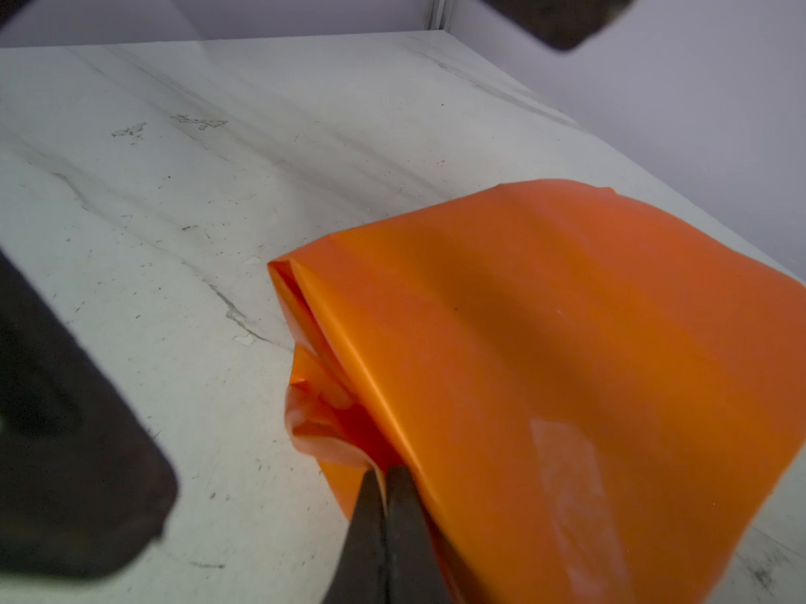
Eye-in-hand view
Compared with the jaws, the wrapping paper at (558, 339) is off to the right.
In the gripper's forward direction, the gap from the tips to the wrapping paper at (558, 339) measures 1.4 in.
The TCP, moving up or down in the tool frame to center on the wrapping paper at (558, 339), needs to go 0.9 in up.
